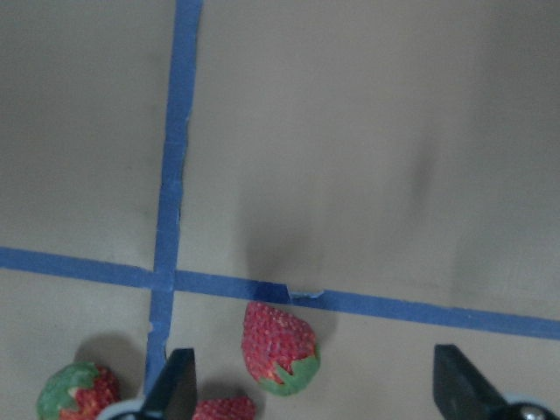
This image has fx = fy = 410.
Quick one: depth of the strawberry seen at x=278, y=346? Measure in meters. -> The strawberry seen at x=278, y=346 sits about 0.157 m away.
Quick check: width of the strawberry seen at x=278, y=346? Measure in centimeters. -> Somewhere near 3.2 cm.
